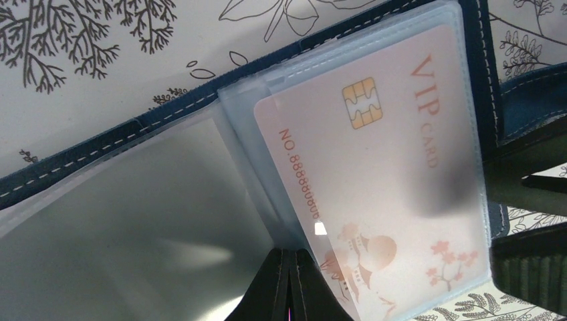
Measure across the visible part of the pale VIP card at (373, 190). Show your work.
Real span: about 5.5 cm
Opposite edges: (300, 221), (474, 148)
Span in pixels = sqrt((474 - 300)^2 + (221 - 148)^2) = 189 px
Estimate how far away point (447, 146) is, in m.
0.081
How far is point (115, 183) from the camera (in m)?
0.077
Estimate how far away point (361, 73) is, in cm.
7.1
